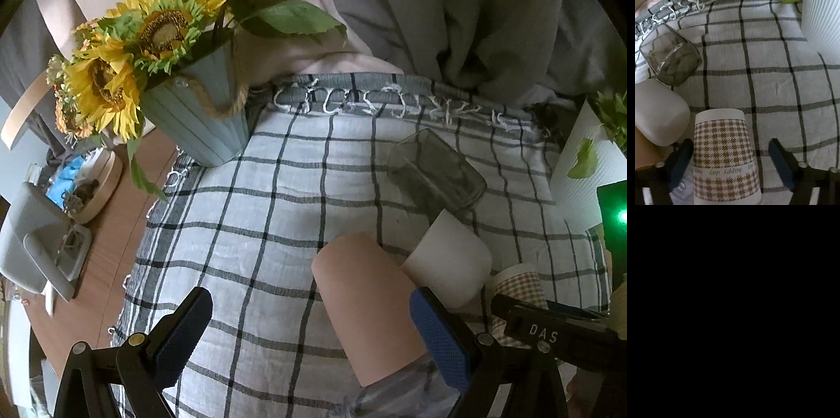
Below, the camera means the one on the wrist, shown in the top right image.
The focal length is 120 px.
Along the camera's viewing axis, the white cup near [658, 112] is 99 mm out.
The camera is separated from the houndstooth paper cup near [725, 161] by 83 mm.
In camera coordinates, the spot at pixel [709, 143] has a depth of 91 mm.
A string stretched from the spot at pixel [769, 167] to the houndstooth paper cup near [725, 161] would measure 77 mm.
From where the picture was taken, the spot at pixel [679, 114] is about 115 mm away.
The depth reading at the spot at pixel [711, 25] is 183 mm.
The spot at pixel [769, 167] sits 130 mm from the camera.
